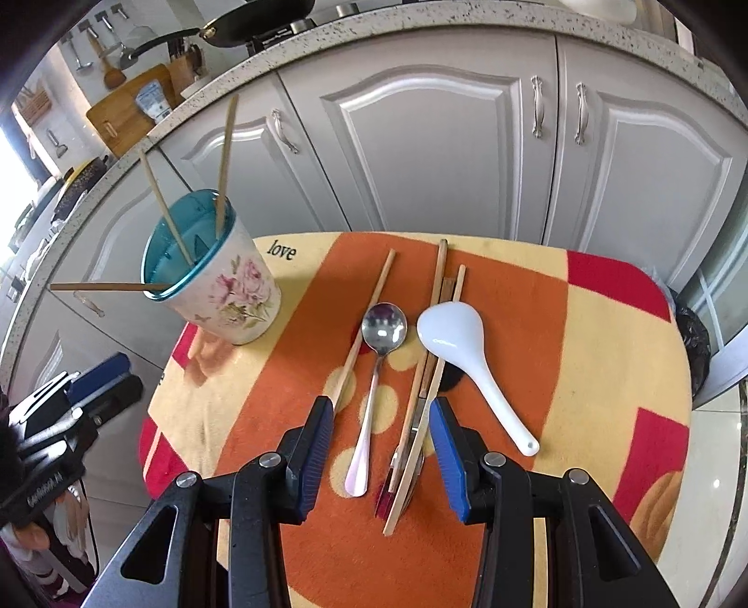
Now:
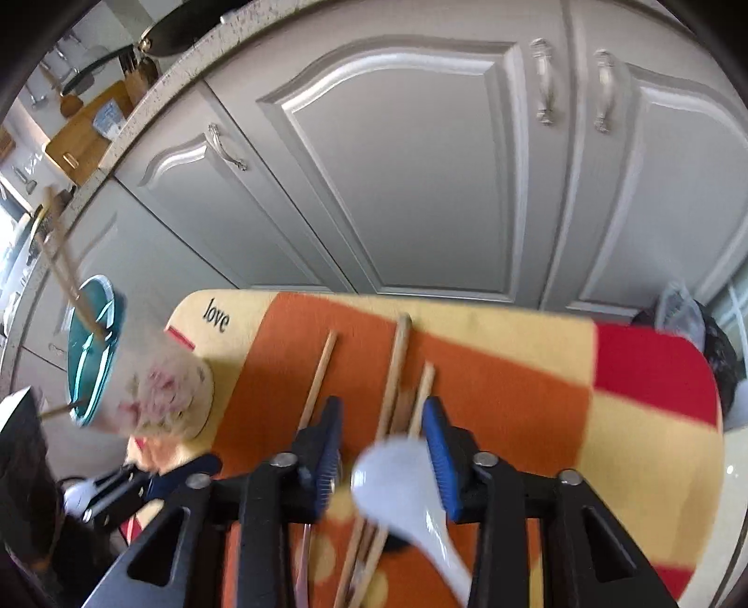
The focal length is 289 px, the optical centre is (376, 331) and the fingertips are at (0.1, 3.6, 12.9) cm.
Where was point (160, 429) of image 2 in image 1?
[238, 314]
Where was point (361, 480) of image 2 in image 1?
[424, 324]
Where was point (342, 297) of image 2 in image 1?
[395, 233]
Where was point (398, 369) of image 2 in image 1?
[442, 268]
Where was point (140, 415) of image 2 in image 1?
[231, 292]
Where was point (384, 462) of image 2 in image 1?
[440, 313]
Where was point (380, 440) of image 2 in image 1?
[434, 305]
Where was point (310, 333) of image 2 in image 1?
[372, 253]
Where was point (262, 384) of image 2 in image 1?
[332, 289]
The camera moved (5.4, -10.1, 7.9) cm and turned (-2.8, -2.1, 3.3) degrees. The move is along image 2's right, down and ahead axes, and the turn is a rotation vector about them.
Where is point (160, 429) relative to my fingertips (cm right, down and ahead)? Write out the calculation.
Same point in image 1: (238, 314)
Lens distortion: too large to triangulate
Depth by eye: about 17.9 cm
Right of the camera: about -17.9 cm
Down from the camera: about 8.0 cm
Offset = (right, down, depth) - fingertips = (-17.9, 8.0, 17.9) - (0.1, 3.6, 12.9) = (-18.0, 4.4, 5.0) cm
Between the fingers? no
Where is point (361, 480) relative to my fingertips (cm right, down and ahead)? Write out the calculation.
Same point in image 1: (424, 324)
Lens distortion: too large to triangulate
Depth by eye: about 14.5 cm
Right of the camera: about -0.9 cm
Down from the camera: about 8.2 cm
Offset = (right, down, depth) - fingertips = (-0.9, 8.2, 14.5) - (0.1, 3.6, 12.9) = (-1.0, 4.6, 1.6) cm
Between the fingers? no
